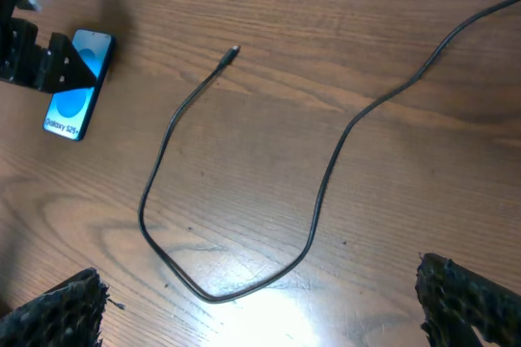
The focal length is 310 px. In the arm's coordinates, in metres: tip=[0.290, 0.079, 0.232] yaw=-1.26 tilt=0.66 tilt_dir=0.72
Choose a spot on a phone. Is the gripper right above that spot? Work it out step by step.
Phone: at (71, 106)
Going straight down, the gripper lands at: (319, 243)
Gap right in the image ≈ -0.333 m
Gap up in the image ≈ 0.177 m
Image right, in the arm's axes = (cos(yaw), sin(yaw)) = (cos(-1.26), sin(-1.26)) = (0.306, -0.952)
Image up, in the arm's axes = (-sin(yaw), cos(yaw)) = (0.952, 0.306)
Move = gap right × image right + gap up × image up = -0.333 × (0.306, -0.952) + 0.177 × (0.952, 0.306) = (0.067, 0.371) m
Goal = tip + move = (0.290, 0.079) + (0.067, 0.371) = (0.357, 0.450) m
Length of the move = √(0.067² + 0.371²) = 0.377 m
Lined up (within 0.02 m)? 0.377 ≥ 0.02, so no
